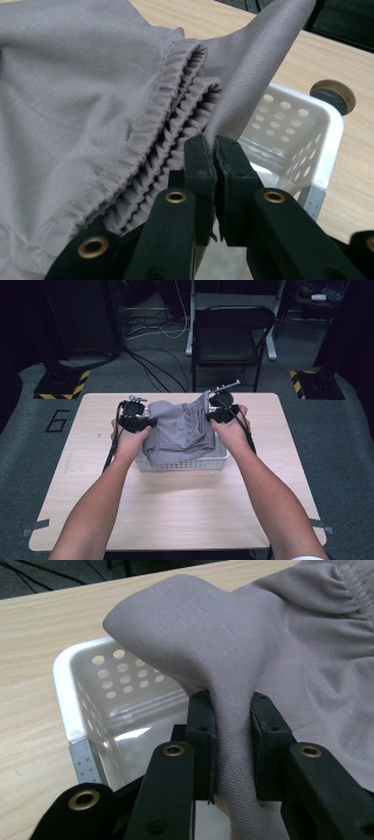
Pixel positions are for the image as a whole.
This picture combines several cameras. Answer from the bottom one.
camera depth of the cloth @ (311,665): 16.8 cm
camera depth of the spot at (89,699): 20.1 cm
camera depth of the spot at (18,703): 24.4 cm
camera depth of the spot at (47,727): 23.4 cm
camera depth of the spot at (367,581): 16.0 cm
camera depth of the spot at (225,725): 9.1 cm
